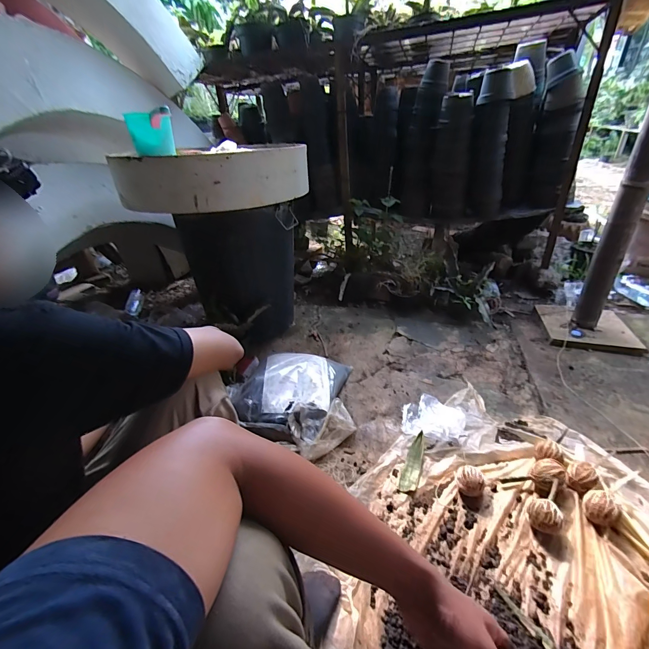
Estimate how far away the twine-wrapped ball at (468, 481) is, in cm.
76.3
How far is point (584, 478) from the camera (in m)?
0.723
